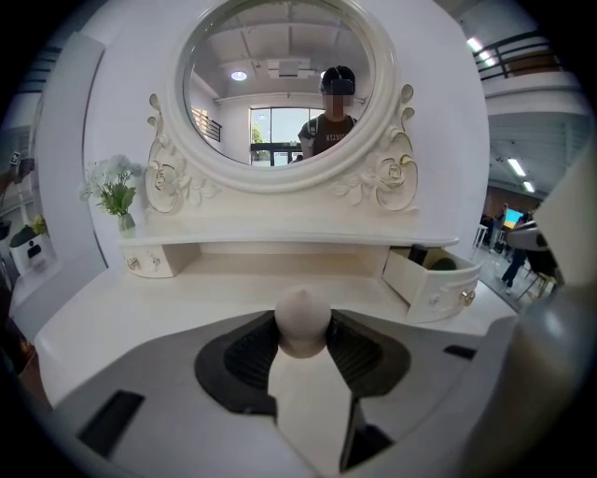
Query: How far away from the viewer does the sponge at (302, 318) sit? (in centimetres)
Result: Roughly 7.9 centimetres
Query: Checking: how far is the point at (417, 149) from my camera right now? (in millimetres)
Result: Roughly 236 millimetres
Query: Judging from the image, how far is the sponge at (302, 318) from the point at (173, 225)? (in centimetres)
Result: Roughly 33.0 centimetres
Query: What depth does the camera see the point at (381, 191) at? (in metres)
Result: Roughly 0.273 metres
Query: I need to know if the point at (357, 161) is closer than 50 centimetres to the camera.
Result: Yes
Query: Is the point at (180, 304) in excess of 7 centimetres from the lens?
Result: Yes
